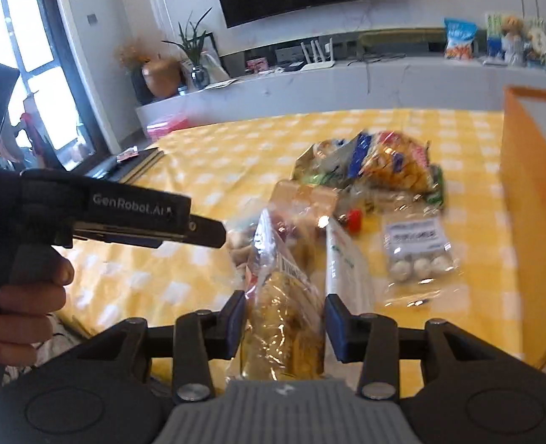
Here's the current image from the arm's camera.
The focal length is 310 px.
> The surface at (302, 68) nearer to the lens than the surface at (517, 43)? Yes or no?
no
> Find the real distance, not the image one, between the surface at (302, 68) and the surface at (298, 400).
around 1.96 metres
> The surface at (298, 400) and the surface at (56, 64): which of them is farther from the lens?
the surface at (56, 64)
> Pick the nearer of the surface at (68, 203) and the surface at (225, 76).
the surface at (68, 203)
> What's the z-distance of the surface at (274, 35) from the camera?
around 1.88 metres
